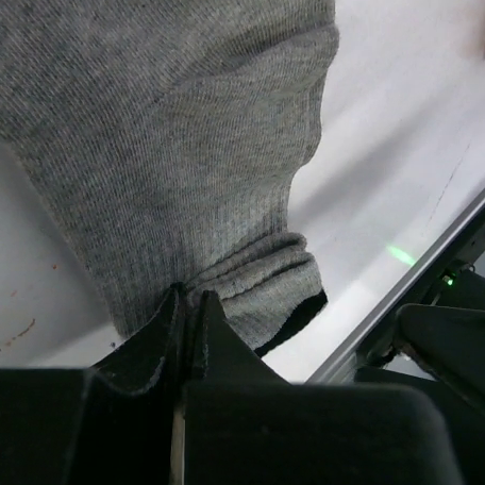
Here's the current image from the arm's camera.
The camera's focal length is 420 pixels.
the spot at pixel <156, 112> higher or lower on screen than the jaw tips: higher
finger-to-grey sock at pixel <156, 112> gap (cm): 6.7
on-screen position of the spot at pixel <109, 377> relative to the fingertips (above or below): below
